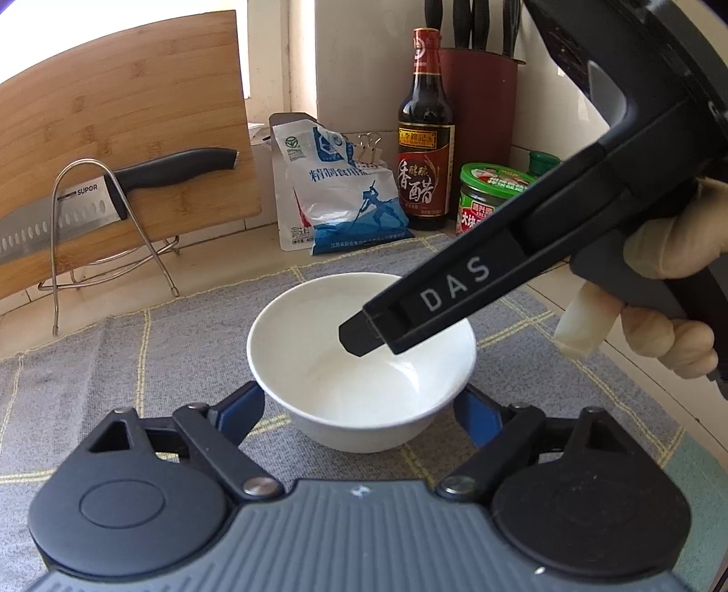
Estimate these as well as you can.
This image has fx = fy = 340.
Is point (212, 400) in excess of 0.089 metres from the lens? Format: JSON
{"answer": true}
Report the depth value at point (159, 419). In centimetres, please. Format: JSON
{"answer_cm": 9.0}
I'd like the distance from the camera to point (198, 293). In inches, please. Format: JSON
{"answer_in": 11.5}
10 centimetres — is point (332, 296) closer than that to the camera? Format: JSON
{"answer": false}
